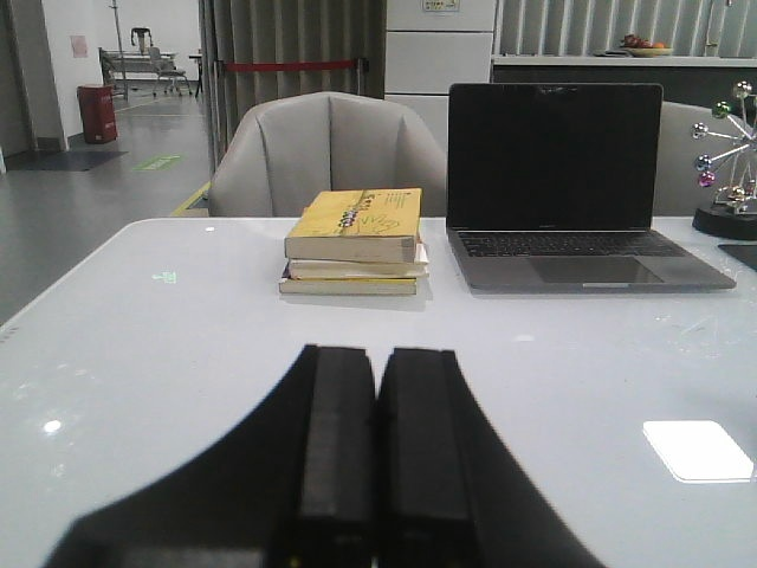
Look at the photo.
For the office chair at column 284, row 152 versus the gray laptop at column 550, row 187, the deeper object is the office chair.
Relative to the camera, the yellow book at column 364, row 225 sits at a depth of 67 centimetres.
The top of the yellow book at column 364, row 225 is 7 centimetres above the table.
